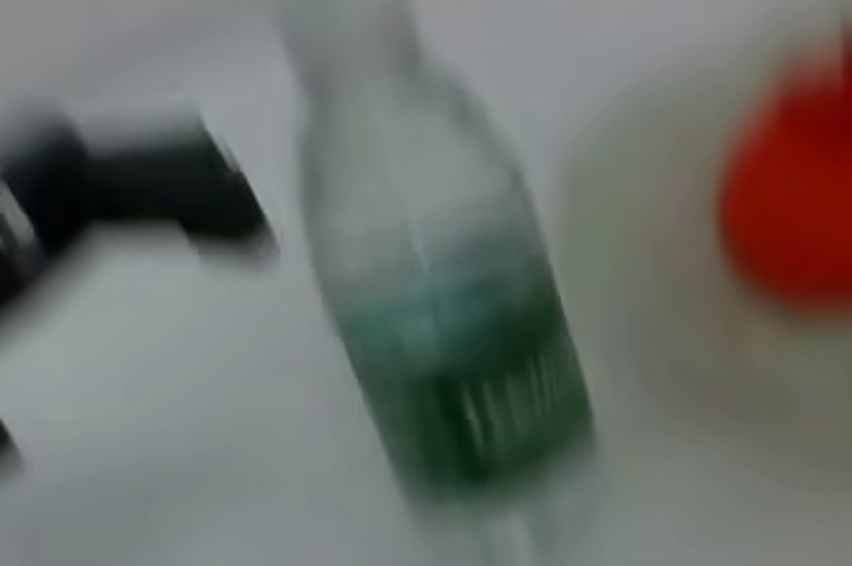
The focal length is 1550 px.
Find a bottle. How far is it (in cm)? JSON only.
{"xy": [451, 333], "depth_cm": 38.7}
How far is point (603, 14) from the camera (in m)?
0.71
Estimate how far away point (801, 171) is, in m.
0.47
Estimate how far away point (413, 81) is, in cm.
36.8
